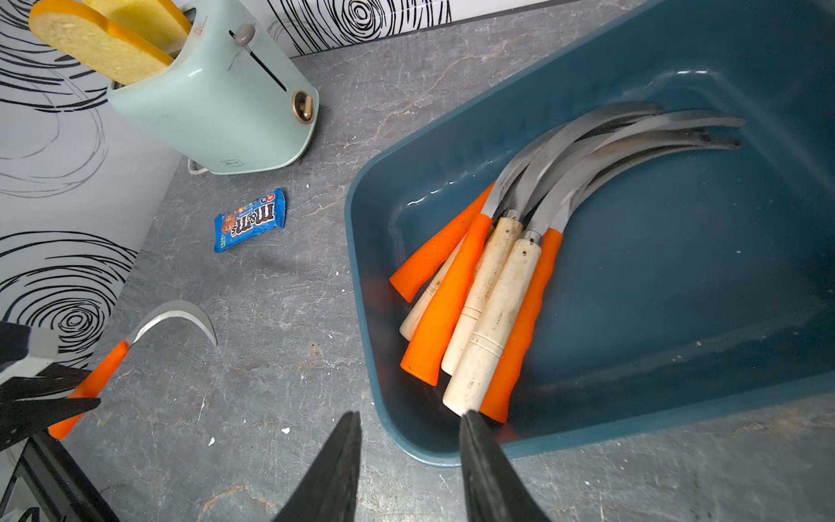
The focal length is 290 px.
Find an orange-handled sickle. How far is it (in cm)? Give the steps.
Location: (422, 265)
Opposite edges: (398, 291), (483, 203)
Size in pixels = √((483 - 398)² + (291 - 203)²) = 122 px
Physical size ≈ 11.5 cm
Depth = focal length × physical size / size in pixels = 290 × 11.5 / 122 = 27.3 cm
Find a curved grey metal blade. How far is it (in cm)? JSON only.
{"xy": [184, 310], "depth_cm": 45.0}
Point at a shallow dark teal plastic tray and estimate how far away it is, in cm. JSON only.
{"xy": [685, 327], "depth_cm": 20.9}
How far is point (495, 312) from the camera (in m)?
0.208
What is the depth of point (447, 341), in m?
0.235
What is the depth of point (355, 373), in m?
0.307
